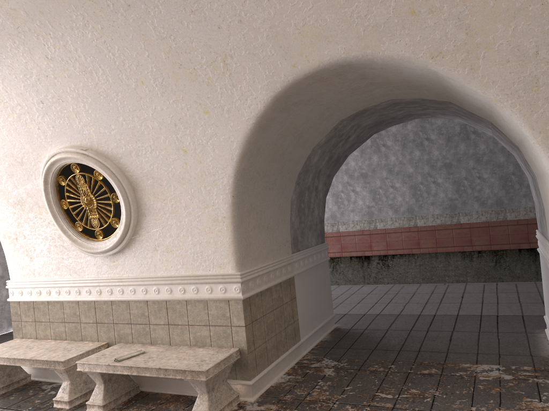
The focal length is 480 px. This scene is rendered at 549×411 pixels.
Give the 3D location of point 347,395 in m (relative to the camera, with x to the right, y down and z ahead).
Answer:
(0.68, 1.78, 4.45)

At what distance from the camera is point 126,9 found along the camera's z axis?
3605mm

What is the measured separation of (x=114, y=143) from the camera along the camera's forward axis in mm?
4640

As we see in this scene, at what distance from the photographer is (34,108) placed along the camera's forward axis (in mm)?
4677

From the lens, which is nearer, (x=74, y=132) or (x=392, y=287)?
(x=74, y=132)

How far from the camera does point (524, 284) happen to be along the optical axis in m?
8.42

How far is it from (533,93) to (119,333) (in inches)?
178

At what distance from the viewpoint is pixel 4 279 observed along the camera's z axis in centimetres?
874

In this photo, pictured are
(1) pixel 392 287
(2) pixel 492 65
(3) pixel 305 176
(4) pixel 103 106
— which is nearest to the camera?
(2) pixel 492 65

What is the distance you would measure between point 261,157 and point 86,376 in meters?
3.01

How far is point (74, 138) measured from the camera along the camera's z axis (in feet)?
15.7

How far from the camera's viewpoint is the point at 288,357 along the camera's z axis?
5.35 m

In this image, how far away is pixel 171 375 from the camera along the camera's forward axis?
13.7 feet

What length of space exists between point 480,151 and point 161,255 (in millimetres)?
8426

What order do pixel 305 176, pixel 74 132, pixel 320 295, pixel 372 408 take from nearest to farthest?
pixel 372 408 < pixel 74 132 < pixel 305 176 < pixel 320 295

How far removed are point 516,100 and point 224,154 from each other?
2356 millimetres

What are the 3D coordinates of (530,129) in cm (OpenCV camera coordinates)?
(178, -53, 330)

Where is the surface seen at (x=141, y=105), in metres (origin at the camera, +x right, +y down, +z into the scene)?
(-1.20, -0.90, 4.28)

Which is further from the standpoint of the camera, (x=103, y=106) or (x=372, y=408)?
(x=103, y=106)

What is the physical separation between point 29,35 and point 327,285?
470cm

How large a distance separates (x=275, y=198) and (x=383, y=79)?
1790 mm

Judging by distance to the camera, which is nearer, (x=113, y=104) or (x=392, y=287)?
(x=113, y=104)

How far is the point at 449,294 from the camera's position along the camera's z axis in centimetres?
821
